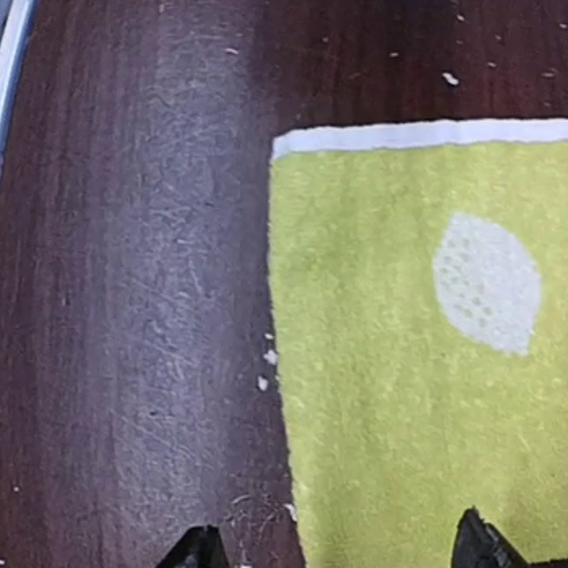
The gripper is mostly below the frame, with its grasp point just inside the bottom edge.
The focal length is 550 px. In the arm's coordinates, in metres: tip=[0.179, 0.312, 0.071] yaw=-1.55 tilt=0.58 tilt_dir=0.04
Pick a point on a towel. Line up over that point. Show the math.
Towel: at (560, 327)
Spot straight below the gripper: (344, 493)
Offset right in the image ≈ 0.062 m
Offset up in the image ≈ 0.043 m
Image right, in the arm's axes = (cos(yaw), sin(yaw)) = (cos(-1.55), sin(-1.55)) = (0.021, -1.000)
Image up, in the arm's axes = (-sin(yaw), cos(yaw)) = (1.000, 0.021)
Move = offset right × image right + offset up × image up = 0.062 × (0.021, -1.000) + 0.043 × (1.000, 0.021) = (0.044, -0.061) m
Target = tip + move = (0.179, 0.312) + (0.044, -0.061) = (0.223, 0.251) m
Length of the move = √(0.044² + (-0.061)²) = 0.075 m
Lined up before moving (within 0.02 m)? 0.075 ≥ 0.02, so no
